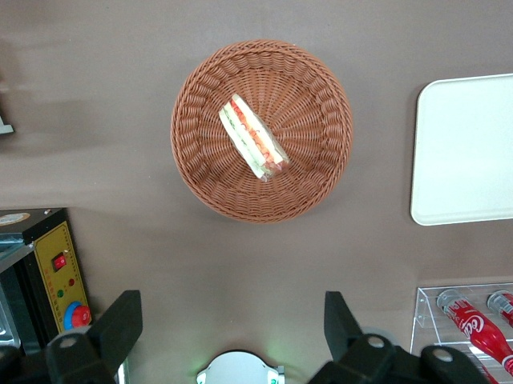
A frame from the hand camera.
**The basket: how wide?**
approximately 29 centimetres

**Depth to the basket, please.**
approximately 52 centimetres

